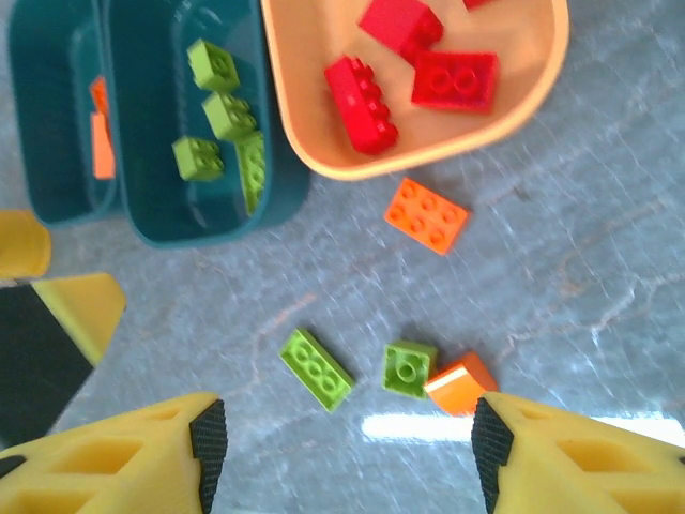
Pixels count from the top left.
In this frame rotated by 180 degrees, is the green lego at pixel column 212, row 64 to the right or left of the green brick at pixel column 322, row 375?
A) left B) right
B

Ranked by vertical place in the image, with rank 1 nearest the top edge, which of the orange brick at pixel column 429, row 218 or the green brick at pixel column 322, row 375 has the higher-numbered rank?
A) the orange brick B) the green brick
B

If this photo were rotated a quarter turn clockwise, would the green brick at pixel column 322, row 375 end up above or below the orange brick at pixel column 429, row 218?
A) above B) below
A

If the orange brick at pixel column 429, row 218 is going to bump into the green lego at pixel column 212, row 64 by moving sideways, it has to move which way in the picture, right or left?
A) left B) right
A

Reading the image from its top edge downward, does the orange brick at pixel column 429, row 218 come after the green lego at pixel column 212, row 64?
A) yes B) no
A

